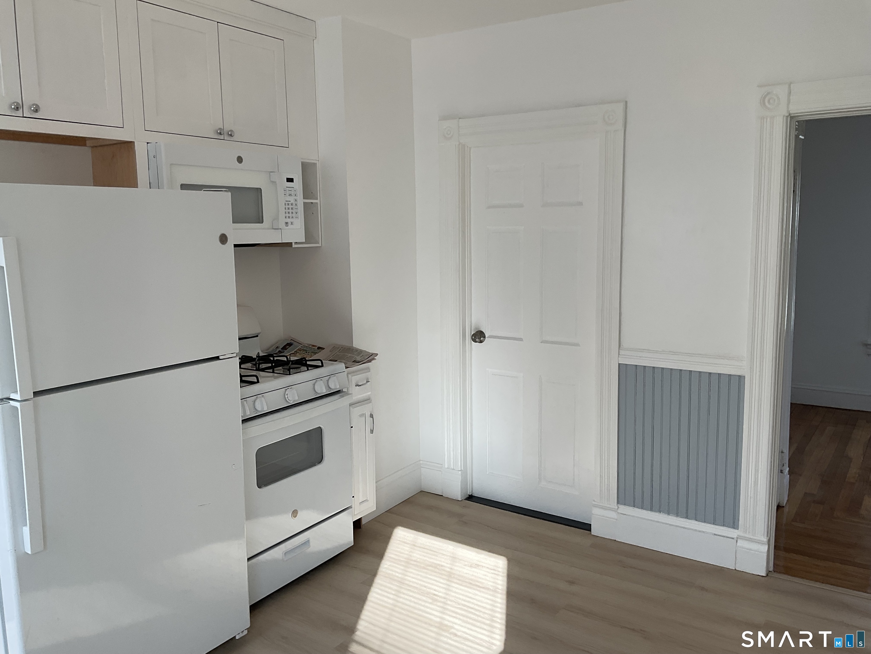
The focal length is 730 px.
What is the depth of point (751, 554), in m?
3.26
